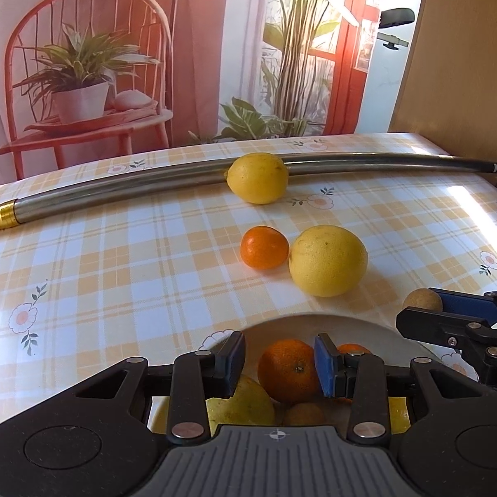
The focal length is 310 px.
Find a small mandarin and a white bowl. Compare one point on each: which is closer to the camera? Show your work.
Small mandarin: pixel (264, 247), depth ~ 24.2 cm
White bowl: pixel (370, 327), depth ~ 19.7 cm
Comparison: 19.7 < 24.2
Closer: white bowl
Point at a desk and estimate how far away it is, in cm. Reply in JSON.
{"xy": [119, 276], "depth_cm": 23.5}
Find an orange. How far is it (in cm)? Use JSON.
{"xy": [289, 369], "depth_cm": 15.6}
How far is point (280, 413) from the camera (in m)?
0.16
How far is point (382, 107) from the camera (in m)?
0.99
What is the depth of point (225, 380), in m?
0.10
